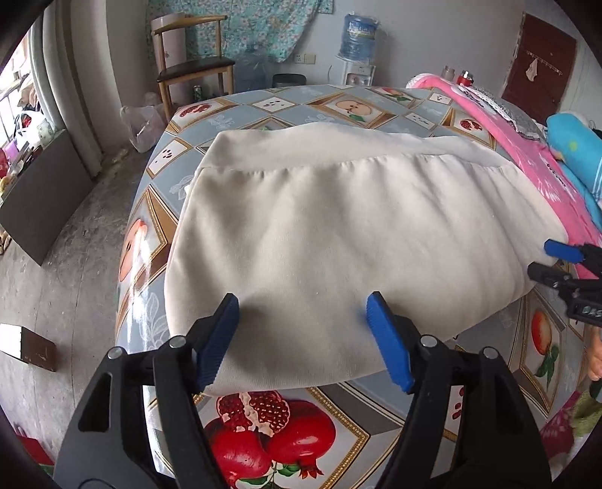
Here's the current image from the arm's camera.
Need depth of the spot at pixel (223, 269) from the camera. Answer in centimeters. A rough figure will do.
13
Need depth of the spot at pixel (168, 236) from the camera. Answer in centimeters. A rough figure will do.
18
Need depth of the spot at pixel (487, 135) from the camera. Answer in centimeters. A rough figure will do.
35
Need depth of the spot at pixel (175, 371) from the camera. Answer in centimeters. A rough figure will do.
6
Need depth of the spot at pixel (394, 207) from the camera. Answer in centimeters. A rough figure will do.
16
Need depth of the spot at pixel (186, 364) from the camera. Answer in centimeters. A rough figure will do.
6
